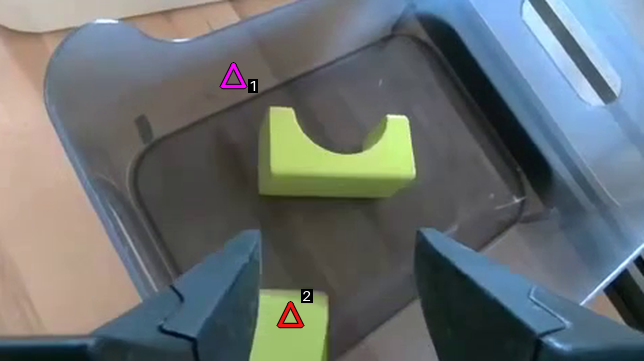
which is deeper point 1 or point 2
Point 1
